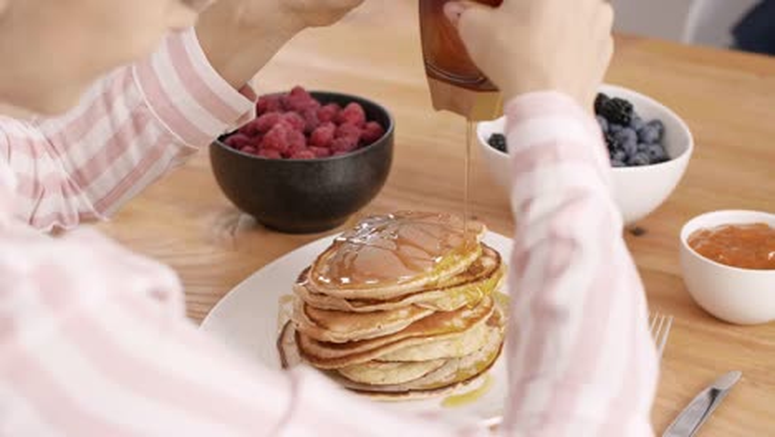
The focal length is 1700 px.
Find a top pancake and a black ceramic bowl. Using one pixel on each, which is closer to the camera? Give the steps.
Top pancake: at (424, 298), depth ≈ 98.2 cm
Black ceramic bowl: at (307, 179), depth ≈ 108.3 cm
Depths: 98.2 < 108.3
Answer: top pancake
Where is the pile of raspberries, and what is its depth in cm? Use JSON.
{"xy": [303, 128], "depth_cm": 112.3}
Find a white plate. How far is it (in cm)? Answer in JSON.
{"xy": [264, 312], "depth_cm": 102.0}
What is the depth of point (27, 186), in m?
1.015
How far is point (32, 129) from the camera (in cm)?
103.1
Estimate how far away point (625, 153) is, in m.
1.125
